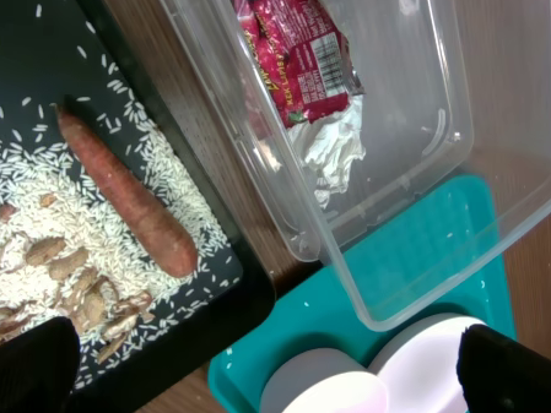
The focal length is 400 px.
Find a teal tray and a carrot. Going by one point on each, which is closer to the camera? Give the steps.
Teal tray: pixel (313, 321), depth ≈ 35.5 cm
Carrot: pixel (158, 229), depth ≈ 24.4 cm
Compare the depths: 24.4 < 35.5
Answer: carrot
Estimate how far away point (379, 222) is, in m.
0.344
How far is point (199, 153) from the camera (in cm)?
26.6
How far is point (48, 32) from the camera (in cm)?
20.8
